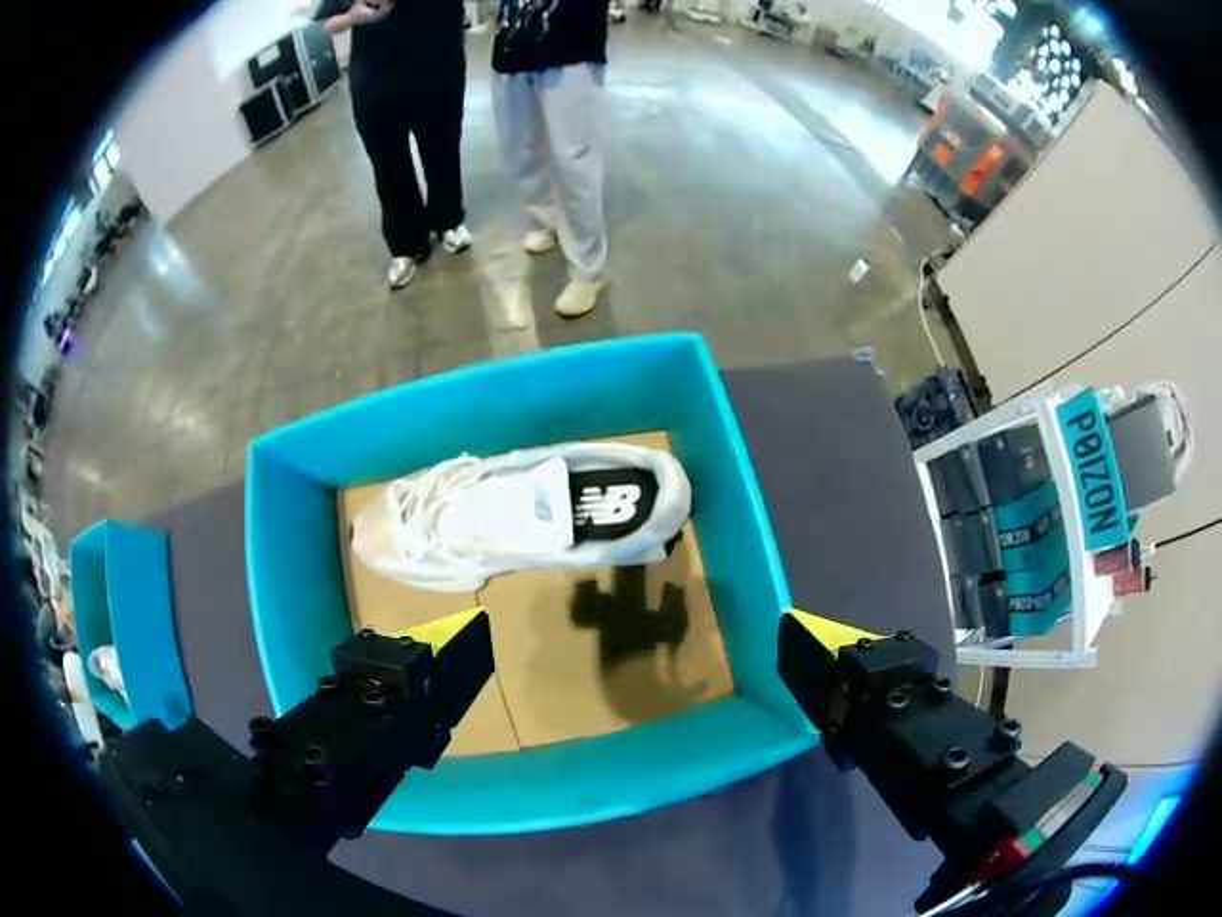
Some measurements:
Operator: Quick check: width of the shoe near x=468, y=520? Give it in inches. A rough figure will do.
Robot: 3 in
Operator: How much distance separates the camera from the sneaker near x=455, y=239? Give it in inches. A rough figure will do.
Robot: 52 in
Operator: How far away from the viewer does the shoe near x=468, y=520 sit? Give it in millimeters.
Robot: 256 mm
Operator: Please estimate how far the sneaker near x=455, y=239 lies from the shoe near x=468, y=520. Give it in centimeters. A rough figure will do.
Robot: 159 cm
